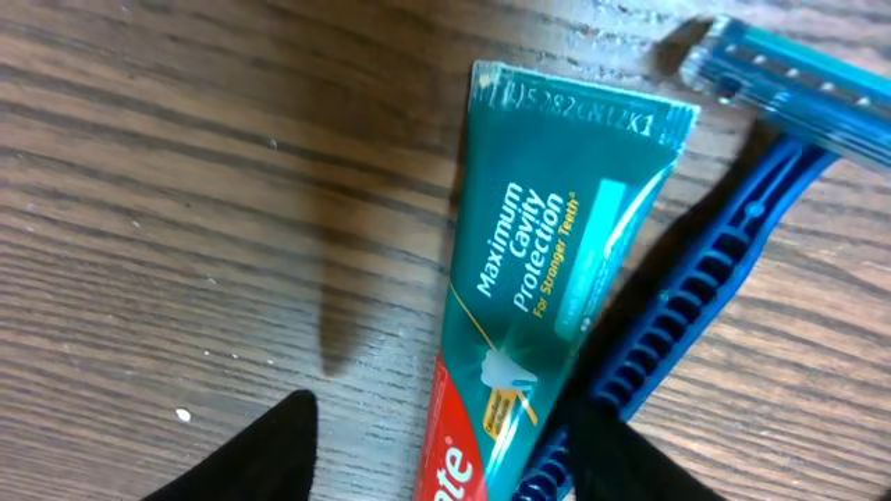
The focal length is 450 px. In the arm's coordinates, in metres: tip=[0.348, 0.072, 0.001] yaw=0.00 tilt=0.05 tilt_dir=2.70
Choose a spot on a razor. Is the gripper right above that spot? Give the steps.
Razor: at (822, 98)
Spot straight below the gripper: (443, 411)
Gap right in the image: about 0.056 m
Gap up in the image: about 0.064 m
Image right, in the arm's axes = (cos(yaw), sin(yaw)) = (cos(0.00), sin(0.00)) = (1.000, 0.000)
Image up, in the arm's axes = (-sin(yaw), cos(yaw)) = (0.000, 1.000)
Move = gap right * image right + gap up * image up = 0.056 * (1.000, 0.000) + 0.064 * (0.000, 1.000) = (0.056, 0.064) m
Target = tip + move = (0.348, 0.072) + (0.056, 0.064) = (0.404, 0.136) m
Distance to move = sqrt(0.056^2 + 0.064^2) = 0.085 m
Lined up (within 0.02 m)? 0.085 >= 0.02, so no
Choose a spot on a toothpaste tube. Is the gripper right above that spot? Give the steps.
Toothpaste tube: at (577, 144)
Spot straight below the gripper: (443, 411)
Gap right in the image: about 0.021 m
Gap up in the image: about 0.057 m
Image right, in the arm's axes = (cos(yaw), sin(yaw)) = (cos(0.00), sin(0.00)) = (1.000, 0.000)
Image up, in the arm's axes = (-sin(yaw), cos(yaw)) = (0.000, 1.000)
Move = gap right * image right + gap up * image up = 0.021 * (1.000, 0.000) + 0.057 * (0.000, 1.000) = (0.021, 0.057) m
Target = tip + move = (0.348, 0.072) + (0.021, 0.057) = (0.369, 0.129) m
Distance to move = sqrt(0.021^2 + 0.057^2) = 0.061 m
Lined up (within 0.02 m)? 0.061 >= 0.02, so no
